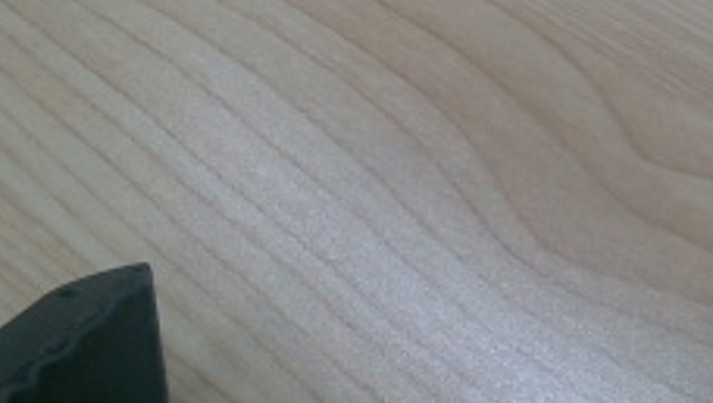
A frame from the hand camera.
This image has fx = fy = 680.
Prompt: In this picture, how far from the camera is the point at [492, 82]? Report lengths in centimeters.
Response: About 12.3 centimeters.

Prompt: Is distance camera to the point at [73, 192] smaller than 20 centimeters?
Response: yep

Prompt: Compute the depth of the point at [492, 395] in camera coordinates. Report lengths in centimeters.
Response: It's roughly 9.6 centimeters from the lens.

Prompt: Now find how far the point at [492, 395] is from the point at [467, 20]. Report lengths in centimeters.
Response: Roughly 7.2 centimeters.

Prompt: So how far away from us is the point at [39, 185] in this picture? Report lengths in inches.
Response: I'd estimate 4.8 inches.

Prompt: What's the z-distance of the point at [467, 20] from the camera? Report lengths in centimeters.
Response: Roughly 13.2 centimeters from the viewpoint.

